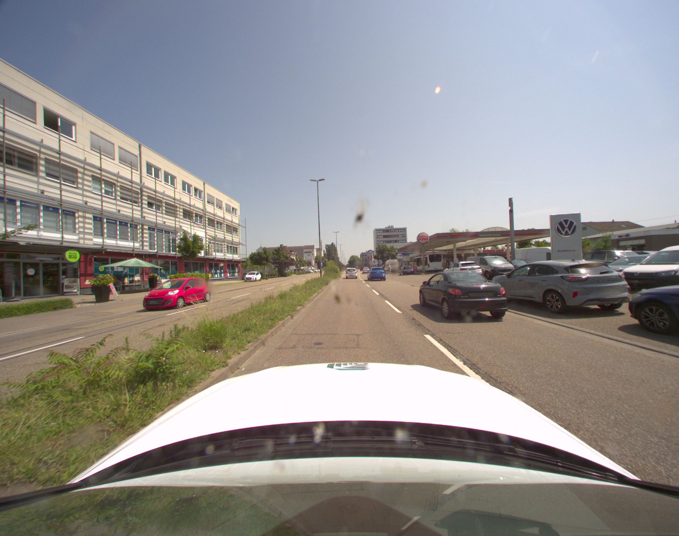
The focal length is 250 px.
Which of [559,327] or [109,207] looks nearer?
[559,327]

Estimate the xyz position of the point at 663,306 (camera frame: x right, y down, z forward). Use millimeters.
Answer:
(6328, 777, 5041)

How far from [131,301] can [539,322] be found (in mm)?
20336

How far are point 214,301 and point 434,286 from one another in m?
12.4

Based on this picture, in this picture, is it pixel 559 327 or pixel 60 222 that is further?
pixel 60 222

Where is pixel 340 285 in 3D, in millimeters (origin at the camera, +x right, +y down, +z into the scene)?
(-379, 1719, 23858)

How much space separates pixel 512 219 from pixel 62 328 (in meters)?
31.0

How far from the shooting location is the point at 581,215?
42.0ft

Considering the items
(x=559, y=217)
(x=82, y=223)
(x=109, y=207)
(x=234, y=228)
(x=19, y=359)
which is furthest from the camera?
(x=234, y=228)

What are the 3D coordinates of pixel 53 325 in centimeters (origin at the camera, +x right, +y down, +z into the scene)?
(-1062, 214, 928)

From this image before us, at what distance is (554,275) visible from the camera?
7.58 meters

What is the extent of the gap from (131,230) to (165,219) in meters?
3.54

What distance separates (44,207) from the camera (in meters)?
16.9

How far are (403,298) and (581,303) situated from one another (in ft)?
22.4

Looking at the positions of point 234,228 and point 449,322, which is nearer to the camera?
point 449,322

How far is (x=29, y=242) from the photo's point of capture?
49.3ft

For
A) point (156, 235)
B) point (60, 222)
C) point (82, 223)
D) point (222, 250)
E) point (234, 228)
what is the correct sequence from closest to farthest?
point (60, 222), point (82, 223), point (156, 235), point (222, 250), point (234, 228)

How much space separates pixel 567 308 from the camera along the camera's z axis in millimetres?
7228

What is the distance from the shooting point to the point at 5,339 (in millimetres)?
7382

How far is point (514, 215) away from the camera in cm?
2456

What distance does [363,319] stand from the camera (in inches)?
303

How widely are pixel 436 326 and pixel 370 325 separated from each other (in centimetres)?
174

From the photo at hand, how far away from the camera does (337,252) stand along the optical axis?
62.2 m
